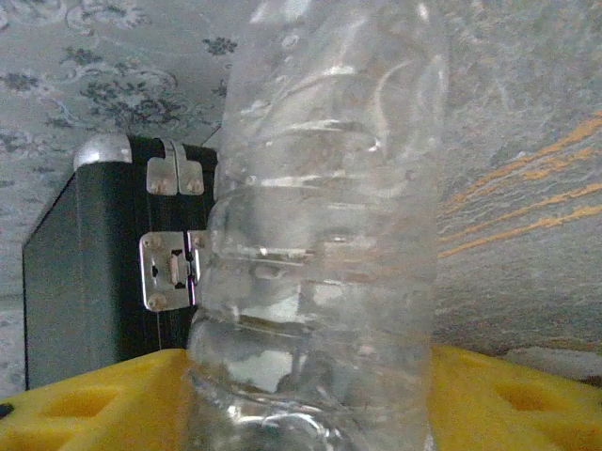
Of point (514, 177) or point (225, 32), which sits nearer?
point (514, 177)

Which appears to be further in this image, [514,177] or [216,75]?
[216,75]

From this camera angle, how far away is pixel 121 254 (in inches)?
4.71

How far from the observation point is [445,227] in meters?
0.098

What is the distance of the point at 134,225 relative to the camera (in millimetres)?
123

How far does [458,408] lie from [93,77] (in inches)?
7.14

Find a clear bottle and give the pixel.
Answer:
(320, 236)

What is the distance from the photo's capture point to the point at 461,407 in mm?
71

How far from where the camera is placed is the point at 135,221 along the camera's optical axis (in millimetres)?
123

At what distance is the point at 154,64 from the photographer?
0.520ft

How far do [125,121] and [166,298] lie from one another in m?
0.119

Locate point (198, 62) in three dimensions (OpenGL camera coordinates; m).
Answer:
(-0.046, 0.073, -0.162)

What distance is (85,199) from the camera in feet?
0.400

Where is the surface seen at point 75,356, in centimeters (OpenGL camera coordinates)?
(-8.1, -4.7, -13.0)

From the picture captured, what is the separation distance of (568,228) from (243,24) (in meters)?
0.134

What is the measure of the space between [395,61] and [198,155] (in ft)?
0.278

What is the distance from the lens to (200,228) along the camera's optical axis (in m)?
0.137

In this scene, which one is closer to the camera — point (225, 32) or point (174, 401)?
point (174, 401)
